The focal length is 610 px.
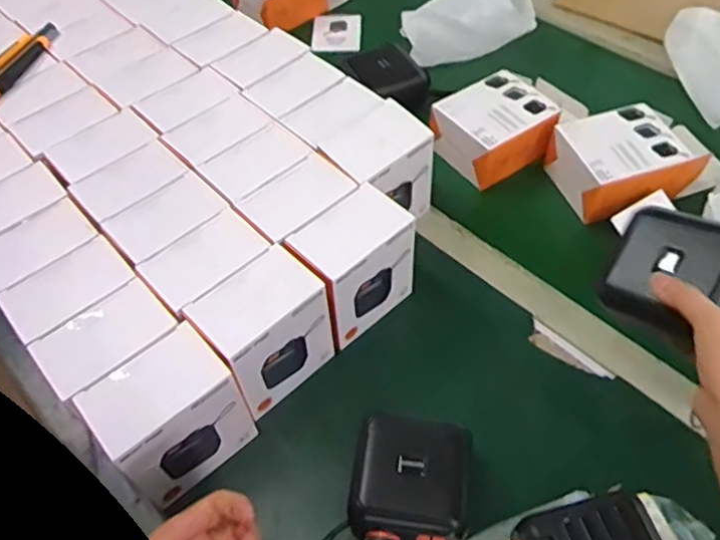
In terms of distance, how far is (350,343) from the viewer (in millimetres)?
583

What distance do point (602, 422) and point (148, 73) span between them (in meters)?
0.59

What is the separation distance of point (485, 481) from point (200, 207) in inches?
13.29

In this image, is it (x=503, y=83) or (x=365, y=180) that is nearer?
(x=365, y=180)

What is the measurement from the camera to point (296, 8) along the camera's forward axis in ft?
3.01

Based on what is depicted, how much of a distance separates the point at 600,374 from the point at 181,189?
1.370 feet

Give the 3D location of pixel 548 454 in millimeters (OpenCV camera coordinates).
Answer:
(163, 160, 526)

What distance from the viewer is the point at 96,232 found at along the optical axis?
53.1 centimetres

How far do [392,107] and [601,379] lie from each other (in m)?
0.32

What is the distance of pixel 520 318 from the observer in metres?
0.59

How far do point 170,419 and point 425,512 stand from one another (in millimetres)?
192

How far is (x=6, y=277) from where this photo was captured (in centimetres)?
50.3

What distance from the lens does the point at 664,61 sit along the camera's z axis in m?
0.84

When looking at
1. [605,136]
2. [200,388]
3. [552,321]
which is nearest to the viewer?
[200,388]

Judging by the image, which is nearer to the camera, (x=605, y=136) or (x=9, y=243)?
(x=9, y=243)

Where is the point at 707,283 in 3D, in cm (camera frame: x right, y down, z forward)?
(24.2, 0.9, 42.3)

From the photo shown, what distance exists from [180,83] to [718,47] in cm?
66.2

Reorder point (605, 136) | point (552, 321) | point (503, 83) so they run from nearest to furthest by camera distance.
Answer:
point (552, 321)
point (605, 136)
point (503, 83)

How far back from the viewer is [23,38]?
2.289ft

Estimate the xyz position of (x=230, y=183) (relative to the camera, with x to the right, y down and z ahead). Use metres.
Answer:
(-0.120, -0.080, 0.560)

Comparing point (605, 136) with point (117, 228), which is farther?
point (605, 136)

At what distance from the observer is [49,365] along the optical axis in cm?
45.2

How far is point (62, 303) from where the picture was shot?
483 mm
